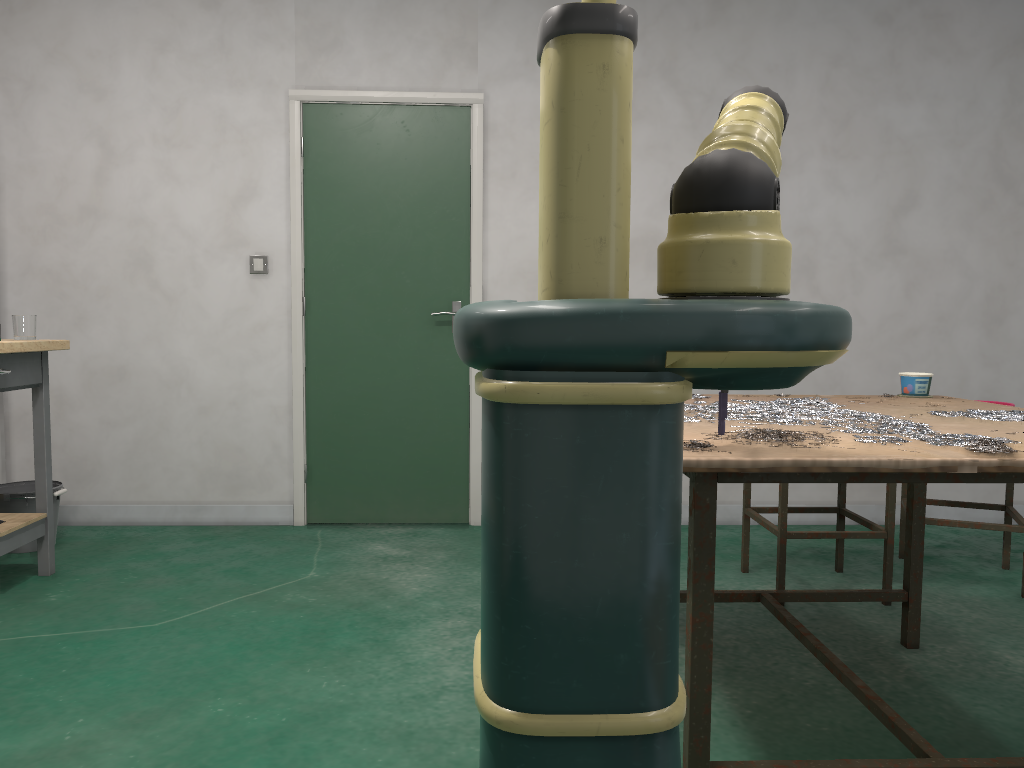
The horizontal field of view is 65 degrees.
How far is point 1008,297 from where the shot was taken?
3960 millimetres

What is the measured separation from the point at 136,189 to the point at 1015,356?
4294 mm

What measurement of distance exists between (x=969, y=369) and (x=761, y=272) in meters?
3.733

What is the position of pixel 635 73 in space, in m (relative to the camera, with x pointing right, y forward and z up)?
(0.581, 3.815, 1.461)

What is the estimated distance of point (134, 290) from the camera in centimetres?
380.0

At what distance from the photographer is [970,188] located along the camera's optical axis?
3914 mm

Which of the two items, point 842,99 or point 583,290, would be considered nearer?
point 583,290

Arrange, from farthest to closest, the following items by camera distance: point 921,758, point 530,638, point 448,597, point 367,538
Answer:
point 367,538
point 448,597
point 921,758
point 530,638

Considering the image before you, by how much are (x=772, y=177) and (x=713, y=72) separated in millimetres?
3306

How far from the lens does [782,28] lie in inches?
150.59

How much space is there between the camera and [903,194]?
3.904 meters

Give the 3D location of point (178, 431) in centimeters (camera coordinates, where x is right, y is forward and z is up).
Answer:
(-158.6, 385.6, -22.6)

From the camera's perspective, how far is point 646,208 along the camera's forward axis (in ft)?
12.672

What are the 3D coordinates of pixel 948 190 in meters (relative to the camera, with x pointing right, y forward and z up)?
(2.106, 3.911, 0.934)

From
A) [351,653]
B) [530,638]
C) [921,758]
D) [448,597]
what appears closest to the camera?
[530,638]

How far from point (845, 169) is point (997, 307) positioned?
1017 mm

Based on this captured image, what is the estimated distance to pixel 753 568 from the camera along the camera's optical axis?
3.267m

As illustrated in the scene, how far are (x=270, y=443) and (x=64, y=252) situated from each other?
1.296 meters

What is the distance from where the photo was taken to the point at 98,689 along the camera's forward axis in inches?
84.41

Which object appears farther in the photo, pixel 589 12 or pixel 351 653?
pixel 351 653

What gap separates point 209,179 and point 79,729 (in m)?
2.588

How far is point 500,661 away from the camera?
792 millimetres

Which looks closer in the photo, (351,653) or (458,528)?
(351,653)
